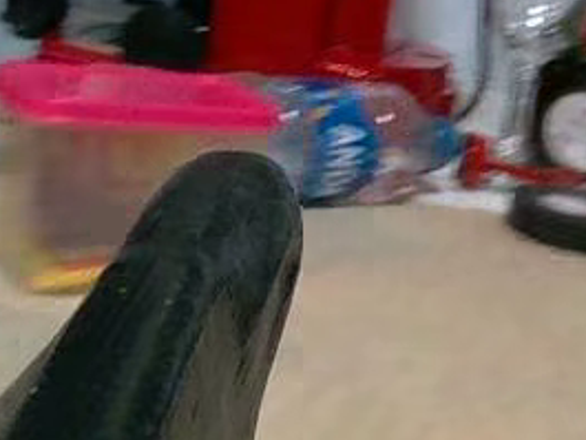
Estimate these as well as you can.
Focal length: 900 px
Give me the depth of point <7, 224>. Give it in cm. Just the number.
33.6
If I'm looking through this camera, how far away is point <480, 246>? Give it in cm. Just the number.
45.4
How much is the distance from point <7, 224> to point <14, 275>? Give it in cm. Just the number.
1.9
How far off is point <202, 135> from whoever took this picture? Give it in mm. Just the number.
327
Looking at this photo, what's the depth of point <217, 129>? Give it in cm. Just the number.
32.9
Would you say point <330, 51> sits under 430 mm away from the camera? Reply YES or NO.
NO
